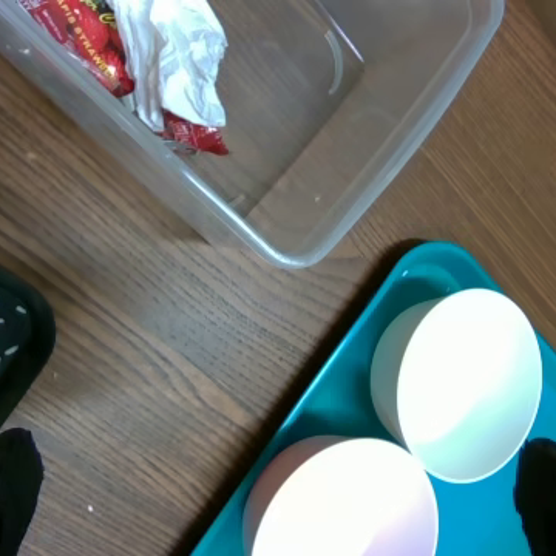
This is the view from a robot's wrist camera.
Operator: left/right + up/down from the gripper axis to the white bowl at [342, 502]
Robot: 3.8 cm right, then 18.3 cm down
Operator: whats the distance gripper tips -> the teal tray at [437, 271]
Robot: 28.0 cm
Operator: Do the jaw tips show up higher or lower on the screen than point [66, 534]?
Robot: higher
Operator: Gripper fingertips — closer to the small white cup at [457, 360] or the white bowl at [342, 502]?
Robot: the white bowl
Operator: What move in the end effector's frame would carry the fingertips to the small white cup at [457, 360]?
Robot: 12.2 cm right, then 12.9 cm down, then 21.4 cm forward
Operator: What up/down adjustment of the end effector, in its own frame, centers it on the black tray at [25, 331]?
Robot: 5.6 cm down
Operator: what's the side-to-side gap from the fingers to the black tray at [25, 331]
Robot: 12.2 cm left
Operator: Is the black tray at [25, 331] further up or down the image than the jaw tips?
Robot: up
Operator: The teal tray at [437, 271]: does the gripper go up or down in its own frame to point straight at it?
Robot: down
